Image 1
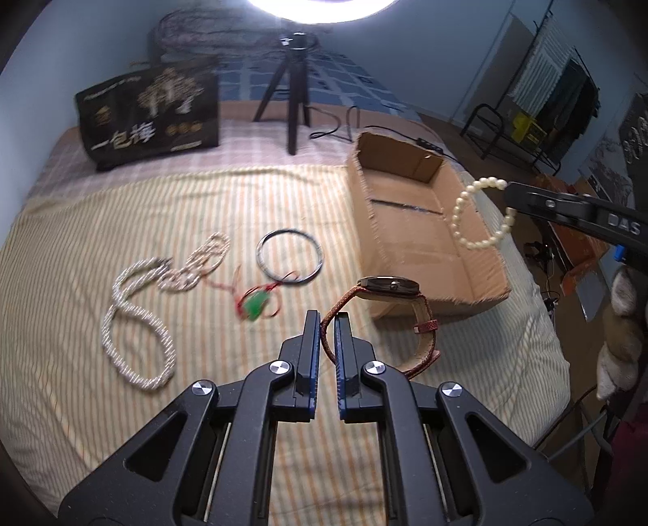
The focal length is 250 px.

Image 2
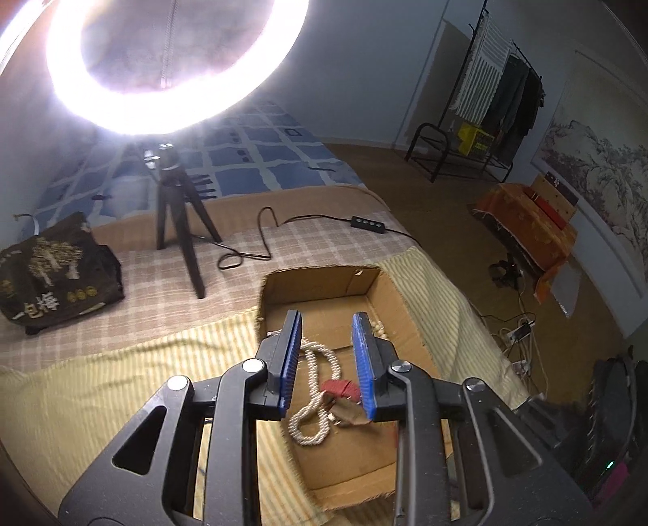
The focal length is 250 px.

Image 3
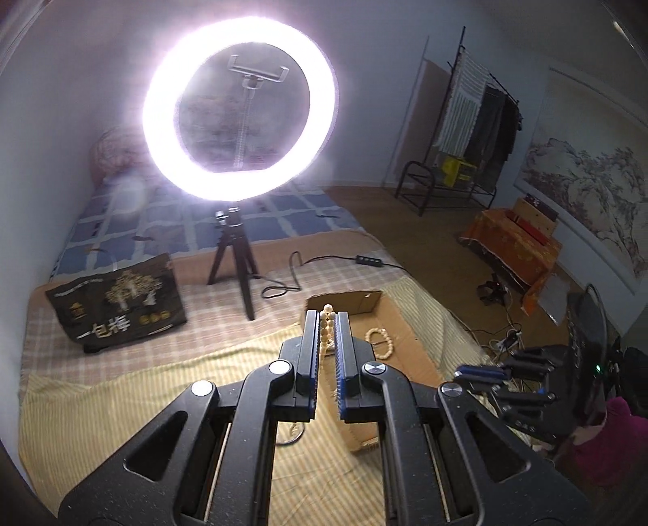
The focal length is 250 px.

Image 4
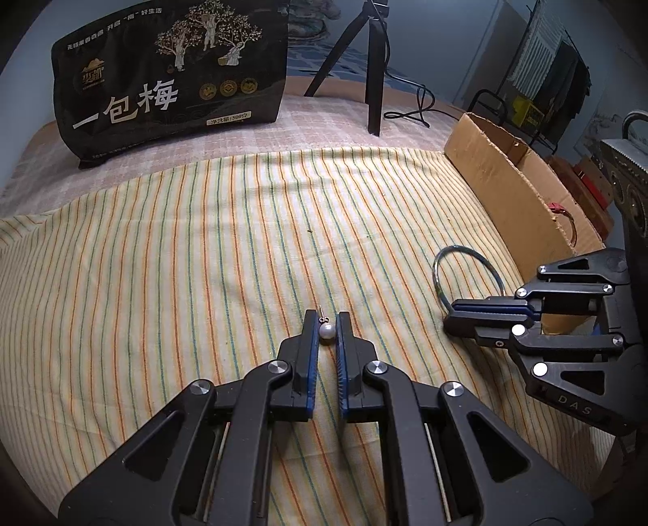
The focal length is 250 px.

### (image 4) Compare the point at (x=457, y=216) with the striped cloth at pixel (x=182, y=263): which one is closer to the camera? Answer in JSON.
{"result": "striped cloth at pixel (x=182, y=263)"}

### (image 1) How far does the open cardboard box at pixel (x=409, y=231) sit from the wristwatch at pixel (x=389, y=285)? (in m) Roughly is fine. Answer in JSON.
{"result_m": 0.23}

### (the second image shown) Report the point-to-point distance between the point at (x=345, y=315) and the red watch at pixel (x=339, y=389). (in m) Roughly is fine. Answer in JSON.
{"result_m": 0.13}

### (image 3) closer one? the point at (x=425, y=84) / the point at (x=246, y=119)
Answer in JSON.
{"result": "point at (x=246, y=119)"}

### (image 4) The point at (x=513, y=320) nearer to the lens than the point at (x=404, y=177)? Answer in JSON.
{"result": true}

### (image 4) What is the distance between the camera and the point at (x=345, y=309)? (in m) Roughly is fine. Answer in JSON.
{"result_m": 0.13}

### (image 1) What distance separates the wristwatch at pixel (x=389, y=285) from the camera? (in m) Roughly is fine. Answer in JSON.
{"result_m": 0.12}

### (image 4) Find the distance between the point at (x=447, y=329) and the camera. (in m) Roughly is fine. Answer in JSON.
{"result_m": 0.13}

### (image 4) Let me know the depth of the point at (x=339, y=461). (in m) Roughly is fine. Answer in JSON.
{"result_m": 0.08}

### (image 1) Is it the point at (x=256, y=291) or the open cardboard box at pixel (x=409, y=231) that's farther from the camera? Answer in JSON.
{"result": "open cardboard box at pixel (x=409, y=231)"}

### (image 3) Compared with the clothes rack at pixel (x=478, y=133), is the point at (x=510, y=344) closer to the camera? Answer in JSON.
{"result": true}

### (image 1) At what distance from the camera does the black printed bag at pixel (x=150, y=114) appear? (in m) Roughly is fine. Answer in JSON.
{"result_m": 0.25}

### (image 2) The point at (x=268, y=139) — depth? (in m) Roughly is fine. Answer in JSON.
{"result_m": 0.78}

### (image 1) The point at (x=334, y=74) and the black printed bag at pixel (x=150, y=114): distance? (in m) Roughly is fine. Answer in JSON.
{"result_m": 0.81}

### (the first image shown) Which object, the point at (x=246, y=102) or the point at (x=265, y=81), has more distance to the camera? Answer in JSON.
{"result": "point at (x=265, y=81)"}

